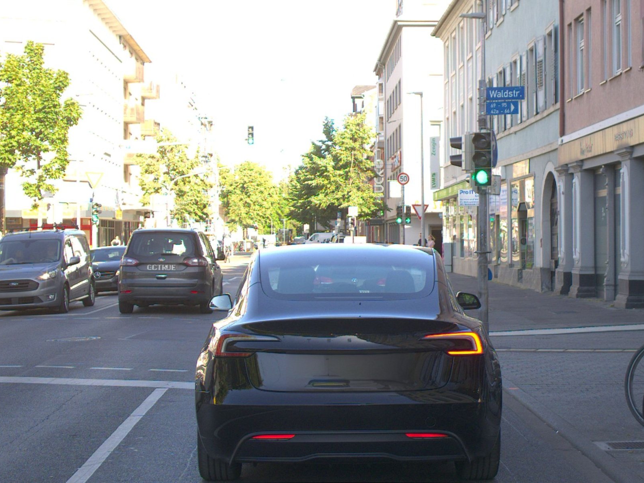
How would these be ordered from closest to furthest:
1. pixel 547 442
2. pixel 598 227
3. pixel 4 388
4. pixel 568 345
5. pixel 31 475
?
pixel 31 475 < pixel 547 442 < pixel 4 388 < pixel 568 345 < pixel 598 227

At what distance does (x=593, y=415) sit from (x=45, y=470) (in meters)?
4.73

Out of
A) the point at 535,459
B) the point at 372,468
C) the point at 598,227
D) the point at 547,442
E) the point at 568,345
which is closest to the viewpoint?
the point at 372,468

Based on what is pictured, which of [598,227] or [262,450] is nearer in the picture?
[262,450]

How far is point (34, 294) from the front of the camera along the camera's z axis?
28.2 meters

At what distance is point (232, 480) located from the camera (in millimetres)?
8140

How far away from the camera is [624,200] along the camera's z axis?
99.6ft

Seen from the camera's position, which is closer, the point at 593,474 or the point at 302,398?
the point at 302,398

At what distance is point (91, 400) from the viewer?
12634 millimetres

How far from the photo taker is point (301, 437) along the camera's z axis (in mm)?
7416

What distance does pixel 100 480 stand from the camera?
28.2ft

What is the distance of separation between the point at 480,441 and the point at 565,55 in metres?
31.0

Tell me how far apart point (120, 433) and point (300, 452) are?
11.5 ft

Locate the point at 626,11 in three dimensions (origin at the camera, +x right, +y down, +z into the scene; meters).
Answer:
(6.53, -4.92, 29.50)

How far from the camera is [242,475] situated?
7709mm

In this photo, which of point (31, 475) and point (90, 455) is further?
point (90, 455)

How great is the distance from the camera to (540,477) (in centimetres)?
883

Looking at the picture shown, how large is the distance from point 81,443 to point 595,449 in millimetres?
3704

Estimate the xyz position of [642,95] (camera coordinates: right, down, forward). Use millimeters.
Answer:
(6474, -2921, 27776)

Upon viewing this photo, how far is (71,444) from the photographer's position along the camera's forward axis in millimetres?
9991

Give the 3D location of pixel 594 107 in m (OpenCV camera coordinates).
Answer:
(6.46, -3.15, 32.56)

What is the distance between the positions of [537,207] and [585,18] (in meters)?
11.2

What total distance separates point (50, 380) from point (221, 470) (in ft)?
22.1
